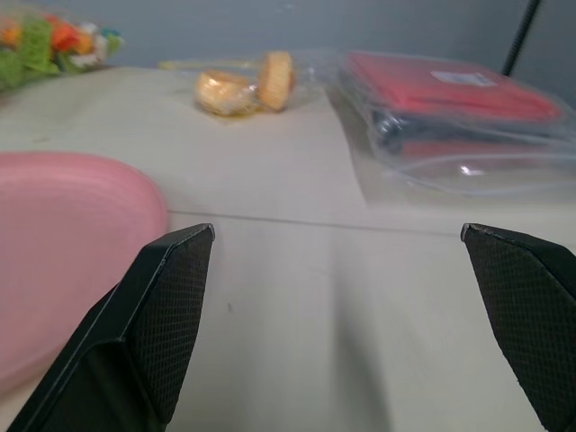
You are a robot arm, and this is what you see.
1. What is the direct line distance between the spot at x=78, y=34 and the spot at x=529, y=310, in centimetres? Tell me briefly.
Roughly 59.3 cm.
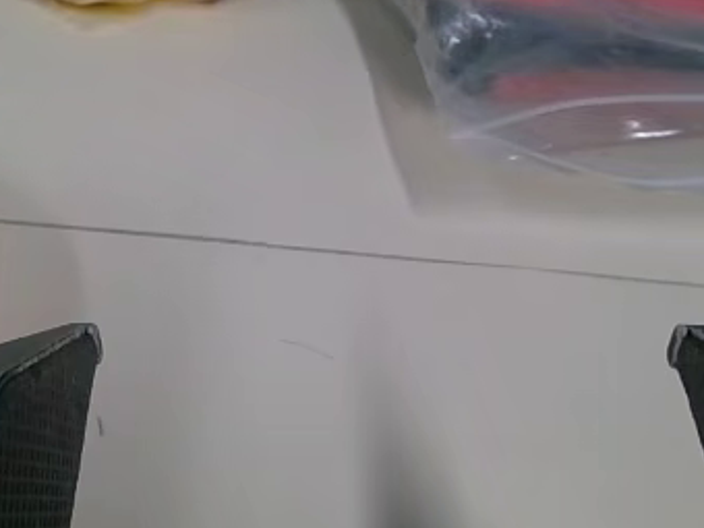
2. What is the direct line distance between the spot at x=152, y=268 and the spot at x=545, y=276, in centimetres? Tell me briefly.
Roughly 12.8 cm.
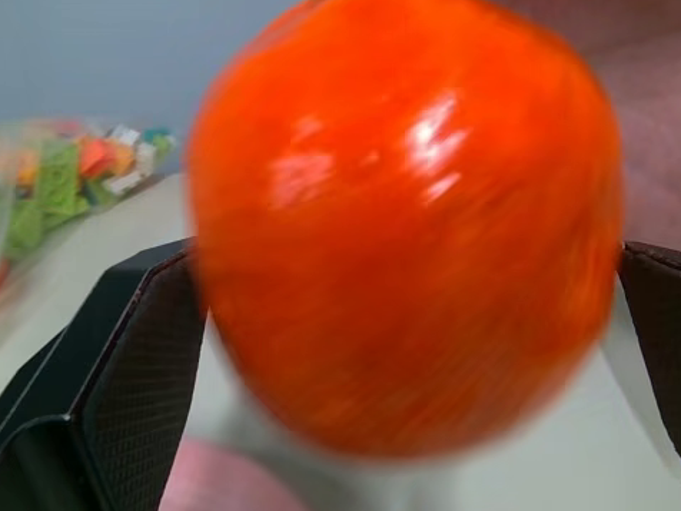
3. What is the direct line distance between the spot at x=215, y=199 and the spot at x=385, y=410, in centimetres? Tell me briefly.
Roughly 3.6 cm.
